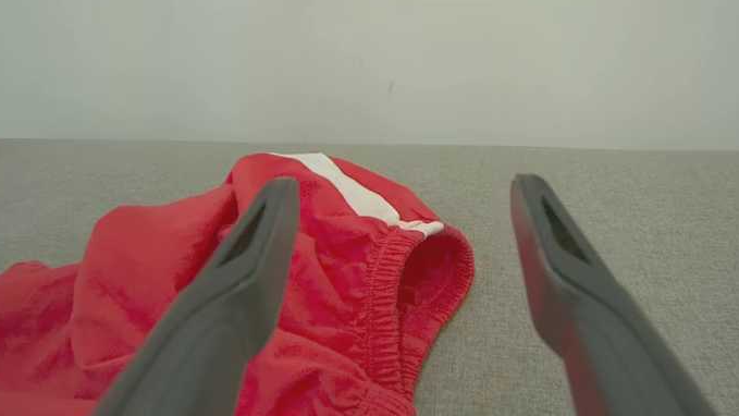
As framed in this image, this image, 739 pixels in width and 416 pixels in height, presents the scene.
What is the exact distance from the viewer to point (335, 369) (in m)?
0.196

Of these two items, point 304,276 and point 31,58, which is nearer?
point 304,276

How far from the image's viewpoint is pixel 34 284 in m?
0.289

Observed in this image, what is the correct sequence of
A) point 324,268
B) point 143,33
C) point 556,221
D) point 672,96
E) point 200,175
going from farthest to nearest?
point 143,33 → point 672,96 → point 200,175 → point 324,268 → point 556,221

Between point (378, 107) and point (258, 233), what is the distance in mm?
593

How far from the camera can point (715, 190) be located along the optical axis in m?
0.374

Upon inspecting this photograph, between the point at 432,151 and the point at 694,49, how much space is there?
0.343m

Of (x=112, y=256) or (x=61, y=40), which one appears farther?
(x=61, y=40)

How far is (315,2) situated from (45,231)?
38.9 cm

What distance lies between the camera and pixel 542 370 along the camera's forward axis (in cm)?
24.6

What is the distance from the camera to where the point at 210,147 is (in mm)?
528

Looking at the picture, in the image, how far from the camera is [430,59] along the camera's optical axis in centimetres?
63.1

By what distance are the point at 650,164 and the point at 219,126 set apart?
1.795 ft

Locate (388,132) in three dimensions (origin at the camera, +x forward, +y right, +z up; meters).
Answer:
(0.684, 0.025, 0.098)

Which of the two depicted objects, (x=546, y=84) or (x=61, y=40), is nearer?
(x=546, y=84)

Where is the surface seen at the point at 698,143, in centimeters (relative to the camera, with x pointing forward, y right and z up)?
(60.0, 39.6, 7.7)

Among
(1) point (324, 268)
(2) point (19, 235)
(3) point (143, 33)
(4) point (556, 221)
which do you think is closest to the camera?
(4) point (556, 221)

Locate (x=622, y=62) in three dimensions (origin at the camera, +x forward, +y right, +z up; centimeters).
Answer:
(58.1, 29.2, 16.8)

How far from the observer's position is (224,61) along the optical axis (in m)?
0.696

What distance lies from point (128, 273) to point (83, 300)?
20 millimetres

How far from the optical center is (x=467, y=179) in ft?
1.366

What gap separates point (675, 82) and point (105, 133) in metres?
0.759

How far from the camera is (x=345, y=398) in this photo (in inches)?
7.42
